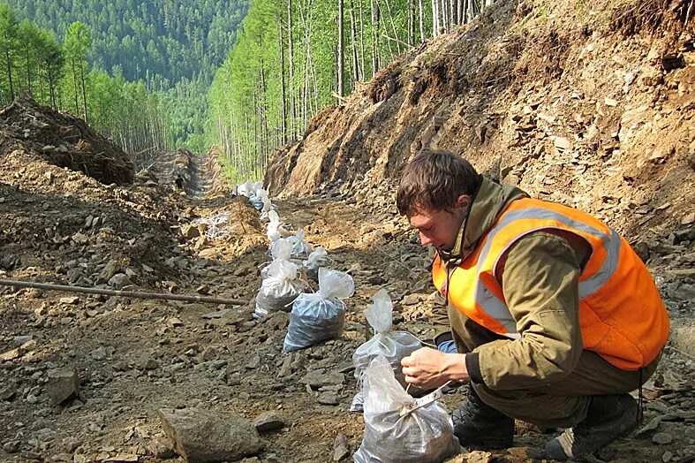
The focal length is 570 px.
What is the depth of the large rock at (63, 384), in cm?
414.5
